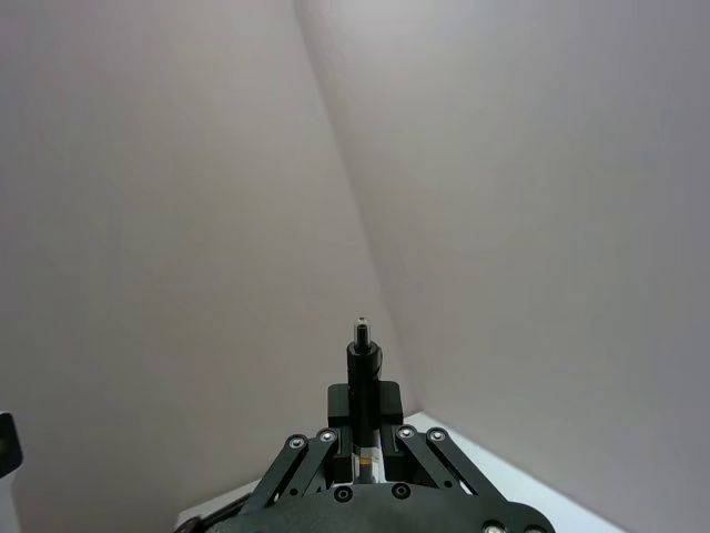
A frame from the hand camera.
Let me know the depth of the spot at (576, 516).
About 465 mm
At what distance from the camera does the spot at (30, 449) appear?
About 670 mm
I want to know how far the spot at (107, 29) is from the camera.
About 753 mm
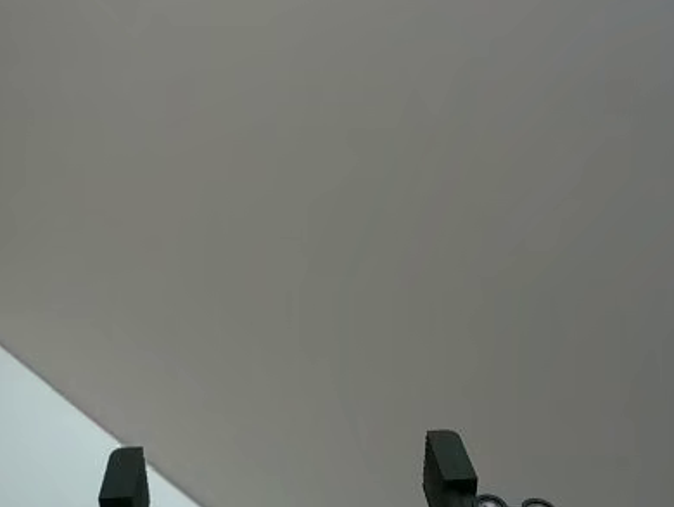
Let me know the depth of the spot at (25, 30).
About 594 mm
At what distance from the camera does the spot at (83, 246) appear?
About 559 mm
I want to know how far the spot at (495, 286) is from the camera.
About 329 mm
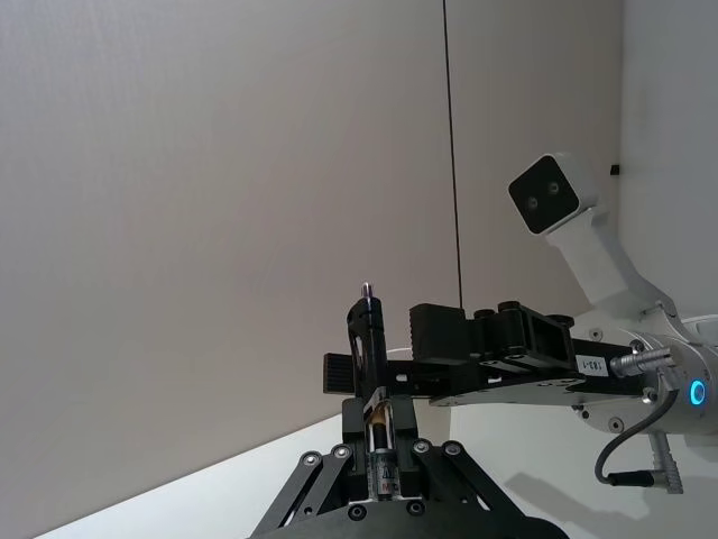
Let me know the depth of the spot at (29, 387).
About 383 mm
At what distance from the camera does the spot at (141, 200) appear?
About 411 mm
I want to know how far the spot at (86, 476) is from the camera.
About 415 mm
